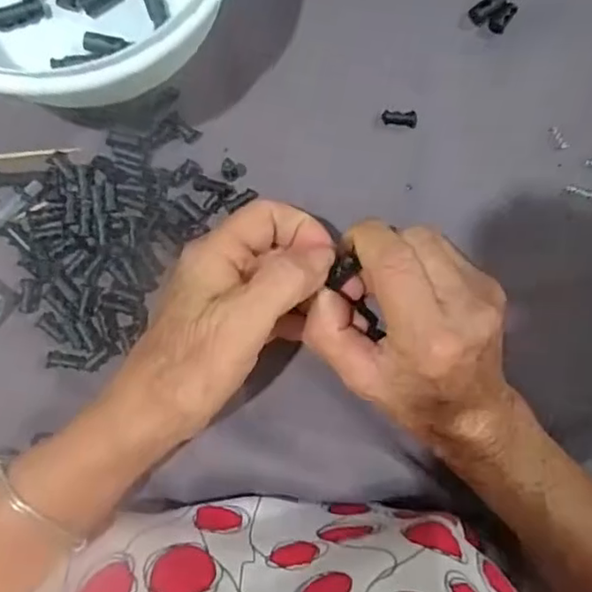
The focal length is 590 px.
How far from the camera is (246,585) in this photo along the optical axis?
0.792 ft

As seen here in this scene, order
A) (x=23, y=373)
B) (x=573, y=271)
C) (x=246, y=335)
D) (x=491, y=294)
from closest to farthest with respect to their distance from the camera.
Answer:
(x=246, y=335) < (x=491, y=294) < (x=23, y=373) < (x=573, y=271)

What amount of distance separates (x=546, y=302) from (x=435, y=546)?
0.150 metres

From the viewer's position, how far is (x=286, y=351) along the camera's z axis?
30.5 cm

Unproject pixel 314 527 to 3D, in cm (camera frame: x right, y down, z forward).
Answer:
(0.8, 10.8, 28.1)

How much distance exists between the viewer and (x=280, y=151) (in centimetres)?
30.4

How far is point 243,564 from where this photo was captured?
0.833ft

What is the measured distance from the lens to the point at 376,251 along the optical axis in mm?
258

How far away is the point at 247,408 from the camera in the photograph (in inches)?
11.95

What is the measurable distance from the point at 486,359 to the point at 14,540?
213 mm

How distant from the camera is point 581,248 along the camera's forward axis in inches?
12.81

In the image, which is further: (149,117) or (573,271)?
(573,271)

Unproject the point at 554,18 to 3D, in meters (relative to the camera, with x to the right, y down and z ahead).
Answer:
(0.137, -0.147, 0.309)

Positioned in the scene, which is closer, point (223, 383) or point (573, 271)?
point (223, 383)

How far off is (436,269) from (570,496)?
0.132 m

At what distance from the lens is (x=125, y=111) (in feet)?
0.952

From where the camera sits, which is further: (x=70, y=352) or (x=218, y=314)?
(x=70, y=352)

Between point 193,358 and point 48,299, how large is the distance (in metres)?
0.104

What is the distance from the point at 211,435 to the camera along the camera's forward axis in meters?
0.299

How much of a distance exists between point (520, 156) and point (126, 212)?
0.683 ft

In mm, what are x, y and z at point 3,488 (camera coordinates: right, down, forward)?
(-121, 79, 247)

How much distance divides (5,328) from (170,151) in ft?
0.389

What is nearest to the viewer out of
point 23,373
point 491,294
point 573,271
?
point 491,294
